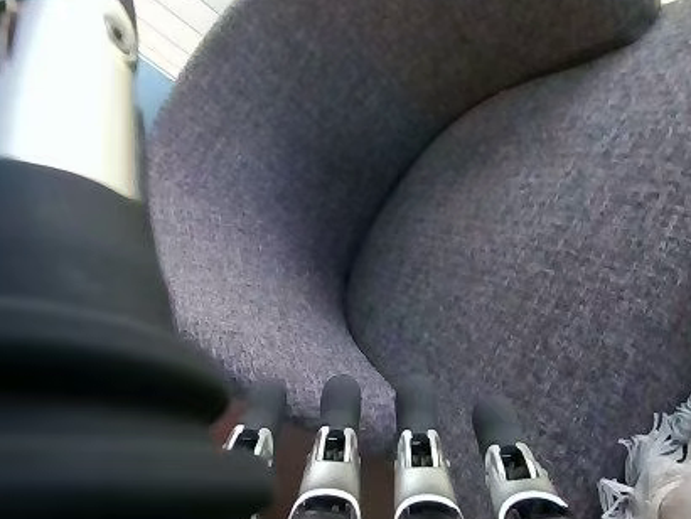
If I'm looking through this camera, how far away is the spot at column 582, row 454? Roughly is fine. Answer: I'd say 409 mm.
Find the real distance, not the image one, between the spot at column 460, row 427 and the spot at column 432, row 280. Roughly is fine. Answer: Roughly 209 mm.
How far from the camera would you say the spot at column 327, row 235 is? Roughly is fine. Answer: The spot at column 327, row 235 sits about 904 mm away.
